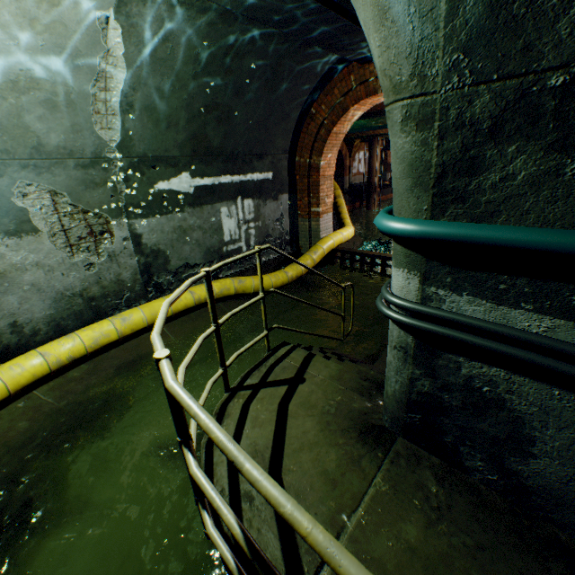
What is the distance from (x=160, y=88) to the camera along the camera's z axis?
4238 mm

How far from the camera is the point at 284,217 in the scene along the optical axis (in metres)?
7.79

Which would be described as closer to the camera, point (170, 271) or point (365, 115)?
point (170, 271)

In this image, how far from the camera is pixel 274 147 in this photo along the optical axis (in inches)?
266

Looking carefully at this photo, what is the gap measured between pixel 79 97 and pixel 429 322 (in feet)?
15.7

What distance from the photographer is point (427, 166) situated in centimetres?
144

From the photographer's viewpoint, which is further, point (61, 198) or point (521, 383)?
point (61, 198)

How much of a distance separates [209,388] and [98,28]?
13.5 ft

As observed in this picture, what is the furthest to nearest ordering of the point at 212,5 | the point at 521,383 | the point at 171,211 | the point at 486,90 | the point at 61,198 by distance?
1. the point at 171,211
2. the point at 61,198
3. the point at 212,5
4. the point at 521,383
5. the point at 486,90

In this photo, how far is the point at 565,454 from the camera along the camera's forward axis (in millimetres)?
1486

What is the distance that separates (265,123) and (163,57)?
258 centimetres

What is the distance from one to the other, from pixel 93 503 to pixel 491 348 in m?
3.76

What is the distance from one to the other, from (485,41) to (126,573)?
405cm

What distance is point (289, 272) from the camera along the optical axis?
6941mm

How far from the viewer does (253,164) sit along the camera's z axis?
6508 mm

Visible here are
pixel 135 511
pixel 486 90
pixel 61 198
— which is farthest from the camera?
pixel 61 198

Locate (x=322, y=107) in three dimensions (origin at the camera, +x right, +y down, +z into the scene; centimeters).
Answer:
(81, -412, 658)

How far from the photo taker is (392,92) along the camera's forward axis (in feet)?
4.67

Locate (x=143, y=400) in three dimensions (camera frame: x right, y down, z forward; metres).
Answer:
(-2.03, 1.59, 4.05)

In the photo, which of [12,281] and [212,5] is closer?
[212,5]

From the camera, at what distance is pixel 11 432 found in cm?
340

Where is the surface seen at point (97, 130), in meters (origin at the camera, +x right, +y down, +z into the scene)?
(-2.68, -2.21, 4.05)

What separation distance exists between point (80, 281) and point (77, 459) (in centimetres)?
251
